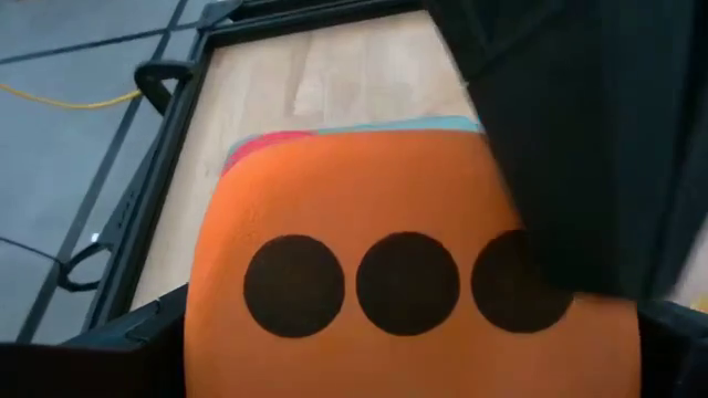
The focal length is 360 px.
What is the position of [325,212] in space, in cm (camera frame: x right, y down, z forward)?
(-0.5, 0.2, 6.2)

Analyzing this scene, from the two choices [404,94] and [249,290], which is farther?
[404,94]

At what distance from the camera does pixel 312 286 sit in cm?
6.1

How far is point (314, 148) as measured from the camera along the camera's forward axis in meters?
0.064

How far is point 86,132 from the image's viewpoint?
6.232ft

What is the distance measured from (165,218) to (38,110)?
251.5 cm

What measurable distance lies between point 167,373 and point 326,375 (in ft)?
0.095

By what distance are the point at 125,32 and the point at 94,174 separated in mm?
1274

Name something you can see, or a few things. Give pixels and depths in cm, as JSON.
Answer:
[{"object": "die", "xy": [409, 265], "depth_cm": 6.0}]

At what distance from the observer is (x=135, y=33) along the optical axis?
2374mm

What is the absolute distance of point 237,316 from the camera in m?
0.060

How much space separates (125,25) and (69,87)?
24.38 inches

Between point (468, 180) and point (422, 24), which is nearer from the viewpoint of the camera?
point (468, 180)

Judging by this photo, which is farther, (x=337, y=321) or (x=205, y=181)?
(x=205, y=181)

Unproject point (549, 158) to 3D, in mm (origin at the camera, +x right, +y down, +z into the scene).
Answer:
(22, -5, 41)

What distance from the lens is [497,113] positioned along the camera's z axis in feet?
0.140

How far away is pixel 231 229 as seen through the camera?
0.062 m

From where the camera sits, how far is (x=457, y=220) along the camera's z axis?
0.061 metres
